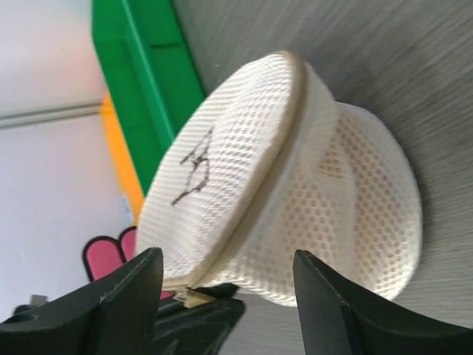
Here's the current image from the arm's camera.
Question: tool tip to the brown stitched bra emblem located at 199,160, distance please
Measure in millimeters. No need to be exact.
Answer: 84 millimetres.

